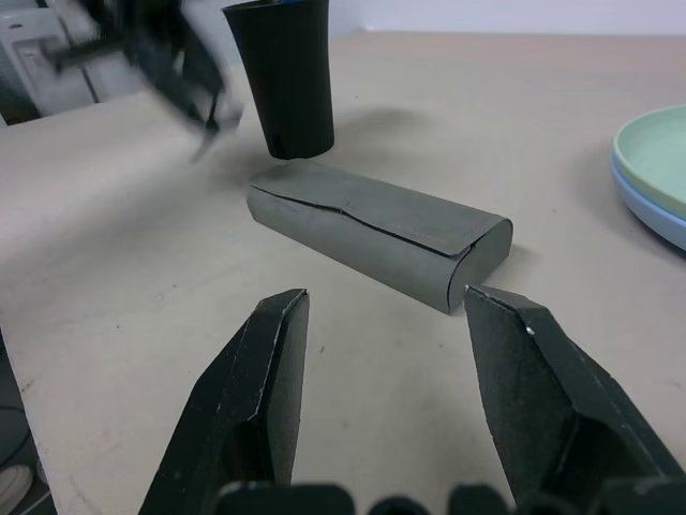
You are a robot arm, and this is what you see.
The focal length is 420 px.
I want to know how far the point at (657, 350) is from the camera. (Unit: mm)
162 millimetres
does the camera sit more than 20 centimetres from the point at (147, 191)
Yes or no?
Yes
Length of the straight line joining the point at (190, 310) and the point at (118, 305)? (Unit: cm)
4.5 centimetres
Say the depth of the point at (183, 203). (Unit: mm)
322 millimetres
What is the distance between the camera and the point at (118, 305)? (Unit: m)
0.231 metres
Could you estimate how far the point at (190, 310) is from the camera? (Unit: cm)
21.8 centimetres
